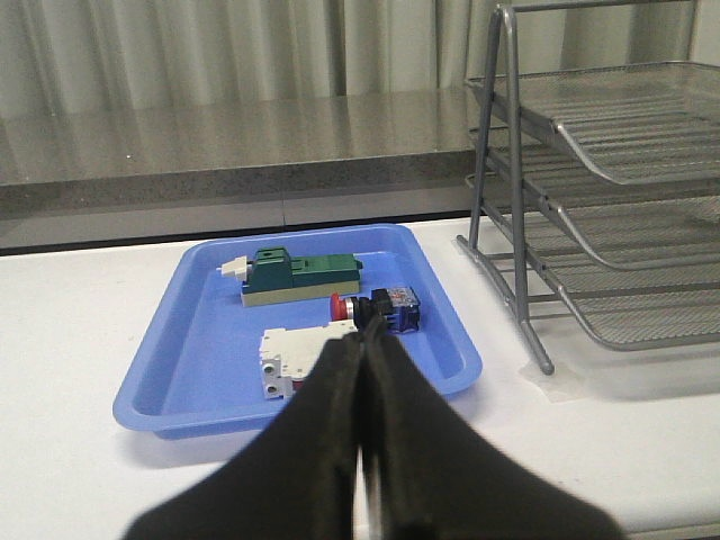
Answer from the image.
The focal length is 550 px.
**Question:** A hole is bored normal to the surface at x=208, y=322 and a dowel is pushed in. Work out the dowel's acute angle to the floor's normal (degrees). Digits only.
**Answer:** 1

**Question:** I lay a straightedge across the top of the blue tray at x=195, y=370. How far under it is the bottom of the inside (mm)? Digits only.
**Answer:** 29

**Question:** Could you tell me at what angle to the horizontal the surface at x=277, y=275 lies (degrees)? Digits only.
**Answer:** 87

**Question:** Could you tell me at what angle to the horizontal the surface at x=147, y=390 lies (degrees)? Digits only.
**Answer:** 64

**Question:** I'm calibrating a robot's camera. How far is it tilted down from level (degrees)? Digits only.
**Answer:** 26

